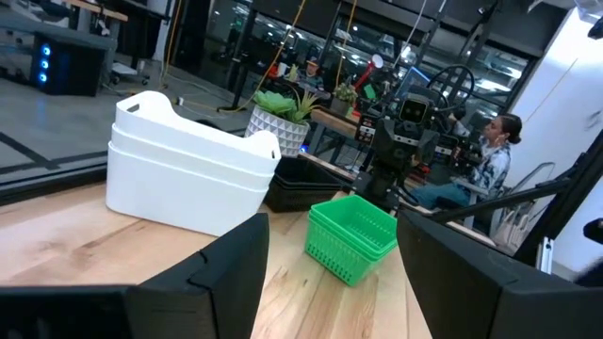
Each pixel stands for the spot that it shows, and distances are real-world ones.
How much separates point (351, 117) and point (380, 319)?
76.78 inches

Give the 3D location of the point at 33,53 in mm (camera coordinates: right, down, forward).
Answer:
(-2470, -1092, 2755)

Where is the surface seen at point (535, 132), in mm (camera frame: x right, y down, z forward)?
(2630, -463, 3438)

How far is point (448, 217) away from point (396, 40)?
11.779 feet

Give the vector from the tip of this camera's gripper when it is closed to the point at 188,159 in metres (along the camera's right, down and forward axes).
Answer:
(-0.143, -0.034, 0.240)

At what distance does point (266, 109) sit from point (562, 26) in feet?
13.720

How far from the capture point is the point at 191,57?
431.4 centimetres

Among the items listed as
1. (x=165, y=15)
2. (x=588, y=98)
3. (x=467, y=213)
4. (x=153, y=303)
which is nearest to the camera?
(x=153, y=303)

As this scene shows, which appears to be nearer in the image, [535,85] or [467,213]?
[467,213]

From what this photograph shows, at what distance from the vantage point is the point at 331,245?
1.350 ft

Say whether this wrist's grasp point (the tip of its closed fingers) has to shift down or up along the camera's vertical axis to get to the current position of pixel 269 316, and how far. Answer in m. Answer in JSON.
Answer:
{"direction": "down", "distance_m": 0.129}

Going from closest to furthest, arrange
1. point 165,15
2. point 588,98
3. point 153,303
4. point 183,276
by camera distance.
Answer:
1. point 153,303
2. point 183,276
3. point 588,98
4. point 165,15

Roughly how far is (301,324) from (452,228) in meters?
0.600

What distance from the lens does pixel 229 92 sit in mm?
4506

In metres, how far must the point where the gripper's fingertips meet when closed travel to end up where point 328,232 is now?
0.307

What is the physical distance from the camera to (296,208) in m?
0.556

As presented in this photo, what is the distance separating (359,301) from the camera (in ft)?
1.282

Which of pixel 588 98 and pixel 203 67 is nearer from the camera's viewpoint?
pixel 588 98

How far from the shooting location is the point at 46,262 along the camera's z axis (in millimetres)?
271

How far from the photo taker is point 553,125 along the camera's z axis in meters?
3.367

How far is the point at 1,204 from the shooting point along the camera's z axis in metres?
0.310

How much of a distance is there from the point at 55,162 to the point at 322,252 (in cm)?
219.9

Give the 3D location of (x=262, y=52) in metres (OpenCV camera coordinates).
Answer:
(-0.526, -1.509, 3.805)

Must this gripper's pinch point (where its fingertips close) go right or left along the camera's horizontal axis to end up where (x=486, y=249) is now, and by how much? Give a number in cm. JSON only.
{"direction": "right", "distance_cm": 3.5}

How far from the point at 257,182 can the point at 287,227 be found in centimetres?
14.7

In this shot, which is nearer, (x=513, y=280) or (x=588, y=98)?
(x=513, y=280)

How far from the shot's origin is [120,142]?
332mm
